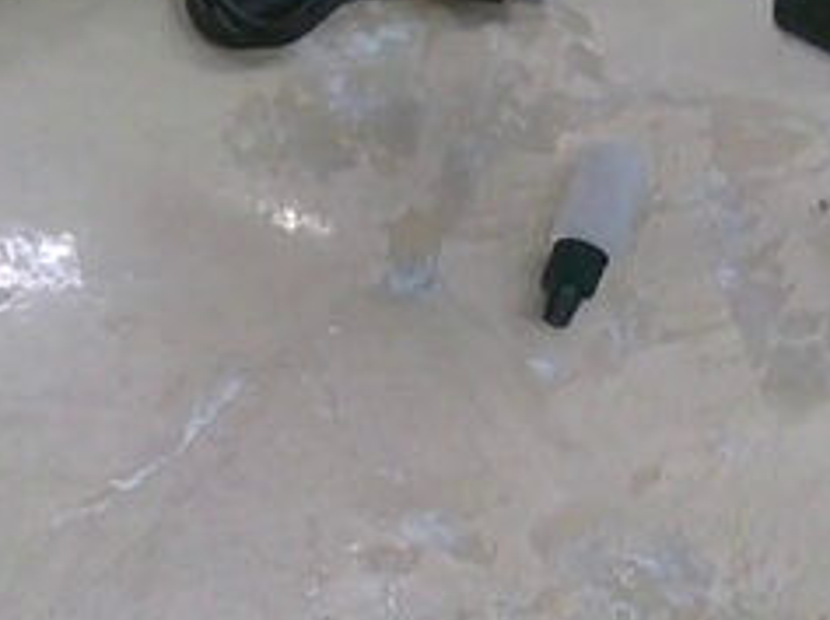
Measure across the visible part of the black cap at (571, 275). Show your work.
Actual size ≈ 2.7 cm
Endpoints: (548, 324), (588, 242)
Size in pixels = sqrt((588 - 548)^2 + (324 - 242)^2) = 91 px
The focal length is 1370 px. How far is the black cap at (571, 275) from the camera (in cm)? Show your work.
Distance = focal length * actual size / size in pixels = 1370 * 2.7 / 91 = 40.6 cm
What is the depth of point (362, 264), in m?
0.377
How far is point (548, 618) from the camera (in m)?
0.397
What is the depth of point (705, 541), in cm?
42.1
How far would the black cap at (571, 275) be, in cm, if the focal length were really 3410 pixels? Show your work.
Distance = focal length * actual size / size in pixels = 3410 * 2.7 / 91 = 101.2 cm
